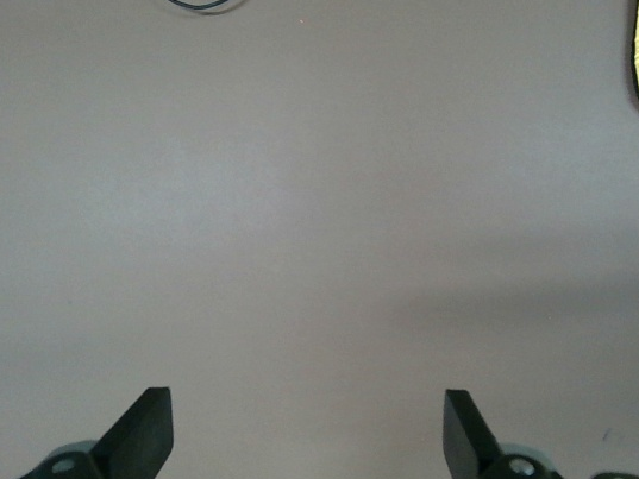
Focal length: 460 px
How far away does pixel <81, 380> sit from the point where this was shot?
approximately 0.651 metres

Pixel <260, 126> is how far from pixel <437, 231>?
approximately 0.272 metres

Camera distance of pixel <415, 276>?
approximately 0.608 metres

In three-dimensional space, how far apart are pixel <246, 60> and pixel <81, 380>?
approximately 0.496 metres

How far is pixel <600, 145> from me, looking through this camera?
approximately 0.582 metres

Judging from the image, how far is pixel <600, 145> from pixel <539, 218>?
approximately 0.121 metres

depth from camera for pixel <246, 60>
approximately 0.609 metres

